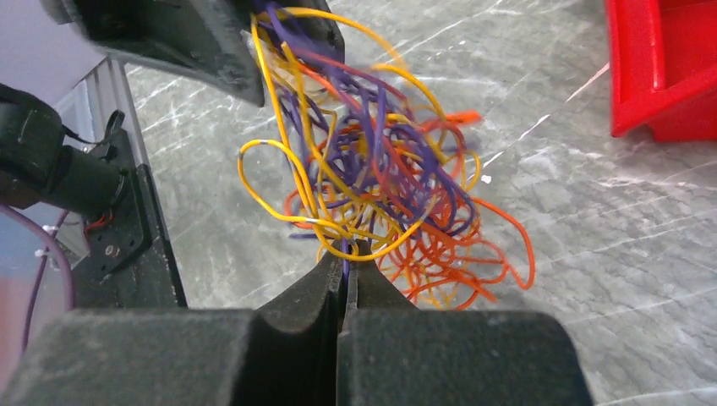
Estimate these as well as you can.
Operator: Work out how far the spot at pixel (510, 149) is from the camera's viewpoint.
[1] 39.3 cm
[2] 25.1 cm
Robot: [2]
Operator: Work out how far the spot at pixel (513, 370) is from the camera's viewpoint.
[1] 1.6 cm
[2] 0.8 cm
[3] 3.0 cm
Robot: [3]
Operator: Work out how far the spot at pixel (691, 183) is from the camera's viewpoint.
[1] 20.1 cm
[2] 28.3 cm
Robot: [1]
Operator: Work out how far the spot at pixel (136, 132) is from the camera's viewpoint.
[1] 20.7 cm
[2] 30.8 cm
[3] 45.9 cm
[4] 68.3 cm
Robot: [3]
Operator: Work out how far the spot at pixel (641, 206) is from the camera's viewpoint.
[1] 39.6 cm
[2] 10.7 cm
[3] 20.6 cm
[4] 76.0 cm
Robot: [3]
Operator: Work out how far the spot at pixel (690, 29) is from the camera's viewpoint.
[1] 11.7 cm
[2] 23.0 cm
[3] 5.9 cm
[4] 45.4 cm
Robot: [2]
